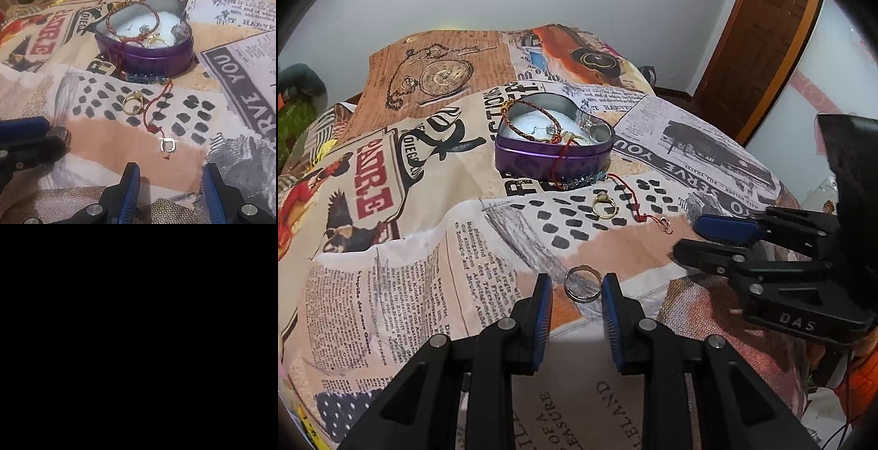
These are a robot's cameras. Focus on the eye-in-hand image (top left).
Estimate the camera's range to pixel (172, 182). 12.8 cm from the camera.
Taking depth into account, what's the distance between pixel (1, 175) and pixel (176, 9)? That's roughly 22.2 cm.
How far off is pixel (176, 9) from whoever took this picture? Pixel (176, 9) sits about 21.4 cm away.
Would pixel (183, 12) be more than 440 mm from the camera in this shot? nope
